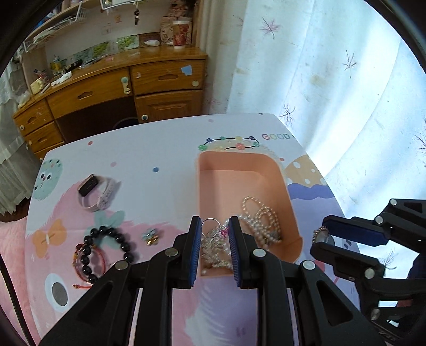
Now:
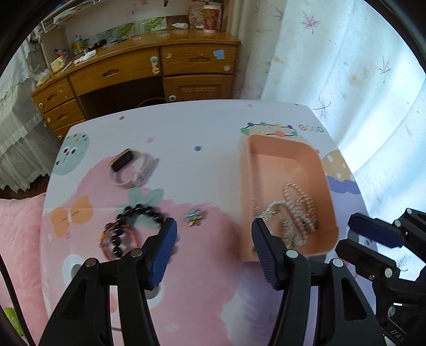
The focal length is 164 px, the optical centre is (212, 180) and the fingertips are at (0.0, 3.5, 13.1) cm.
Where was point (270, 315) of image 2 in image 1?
[237, 330]
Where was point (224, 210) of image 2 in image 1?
[180, 229]
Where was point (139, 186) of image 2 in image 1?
[103, 209]
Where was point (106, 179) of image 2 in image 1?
[75, 203]
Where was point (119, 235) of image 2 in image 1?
[87, 254]
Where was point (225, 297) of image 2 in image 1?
[188, 312]
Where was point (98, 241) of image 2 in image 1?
[71, 261]
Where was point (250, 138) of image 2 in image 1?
[201, 155]
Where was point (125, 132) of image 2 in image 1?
[92, 157]
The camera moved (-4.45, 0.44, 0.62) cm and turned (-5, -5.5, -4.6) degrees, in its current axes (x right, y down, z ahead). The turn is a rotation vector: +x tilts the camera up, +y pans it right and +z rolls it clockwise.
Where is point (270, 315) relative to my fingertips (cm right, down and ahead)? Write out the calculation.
Same point in image 1: (237, 330)
Lens distortion: too large to triangulate
Depth by eye ≈ 15.0 cm
Right of the camera ≈ 7.7 cm
Down from the camera ≈ 17.8 cm
From the fingertips = (right, down, depth) - fingertips = (7.7, 17.8, 15.0) - (0.0, 3.5, 13.1) = (7.7, 14.3, 1.9) cm
Is that point where the fingertips would close? no
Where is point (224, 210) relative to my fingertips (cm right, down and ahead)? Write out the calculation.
Same point in image 1: (180, 229)
Lens distortion: small
With the camera's turn undone = (180, 229) rotated by (5, 5.5, 4.6) degrees = (193, 211)
Parallax in x = 193 - 224 = -31 px
Pixels from centre = 193 - 212 = -19 px
Depth = (focal length * move right - pixels from centre * move ahead) / parallax = (164 * (-4.45) - (-19) * 0.62) / (-31) = (-729.8 - (-11.78)) / (-31) = -718.02 / (-31) = 23.2 cm
Right of the camera = (x - centre x) * depth / focal length = (224 - 212) * 23.2 / 164 = 1.7 cm
Down from the camera = (y - centre y) * depth / focal length = (210 - 180) * 23.2 / 164 = 4.2 cm
From the fingertips = (right, down, depth) - fingertips = (1.7, 4.2, 23.2) - (0.0, 3.5, 13.1) = (1.7, 0.7, 10.1) cm
Is that point where the fingertips would close? no
